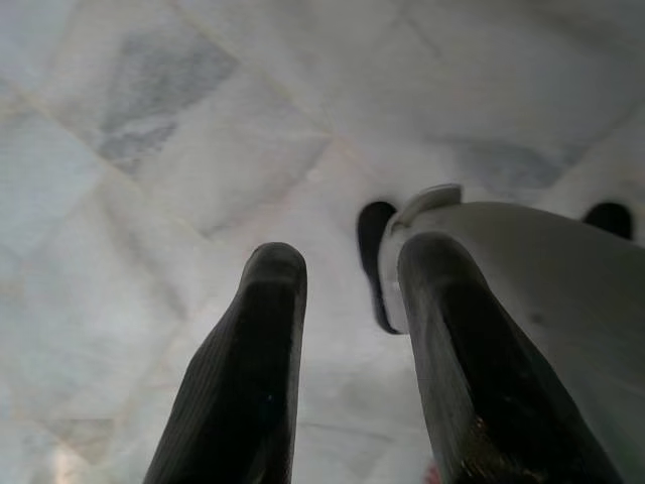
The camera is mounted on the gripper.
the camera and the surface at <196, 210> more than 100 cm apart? No.
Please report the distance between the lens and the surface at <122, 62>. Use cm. 62.9 cm.
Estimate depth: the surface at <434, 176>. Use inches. 24.1 in.
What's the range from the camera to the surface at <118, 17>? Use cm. 62.1 cm.
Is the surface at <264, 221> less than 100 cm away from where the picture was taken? Yes.
